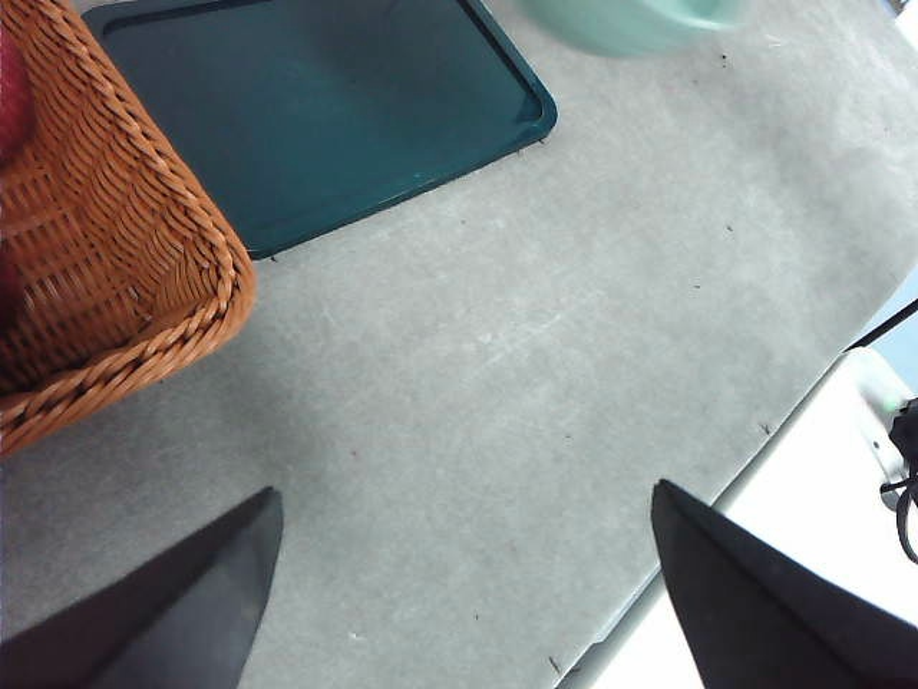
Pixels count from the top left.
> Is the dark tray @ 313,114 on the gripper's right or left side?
left
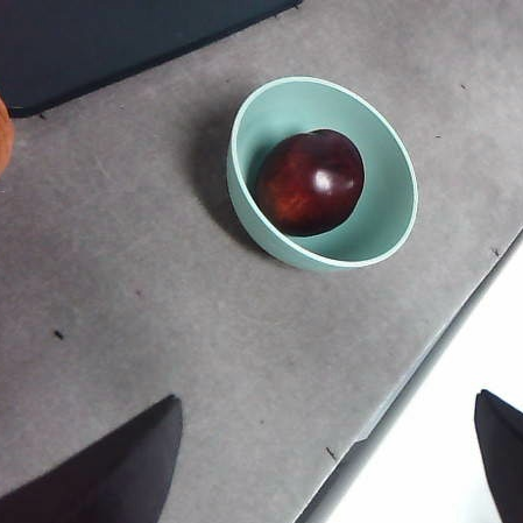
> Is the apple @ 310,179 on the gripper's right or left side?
left
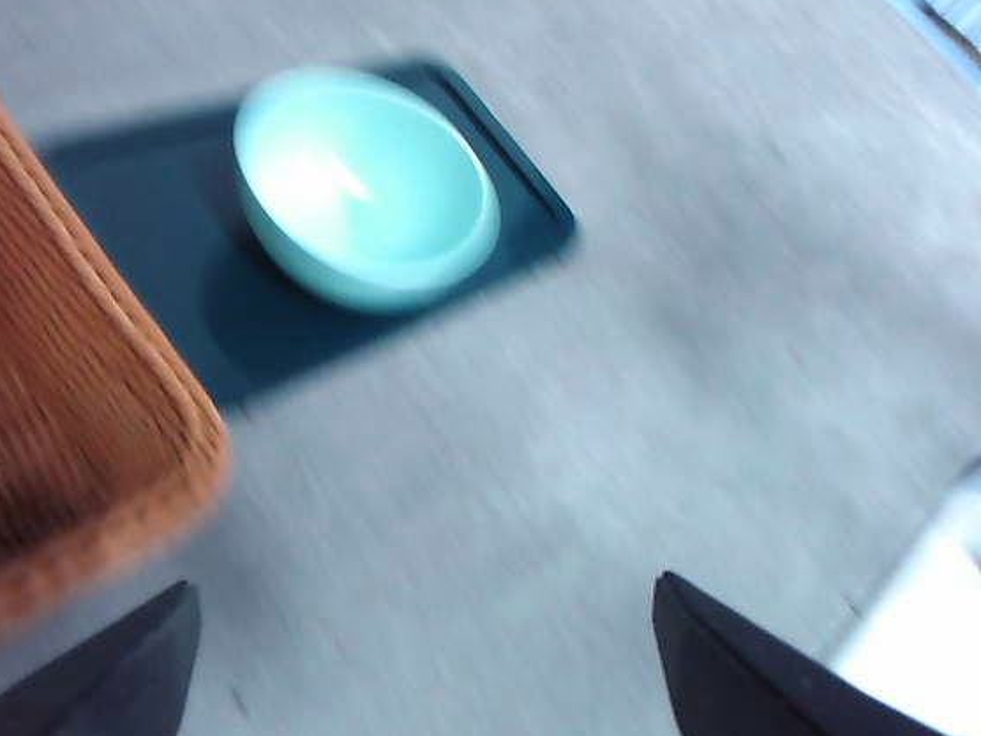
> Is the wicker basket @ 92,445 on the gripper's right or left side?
left
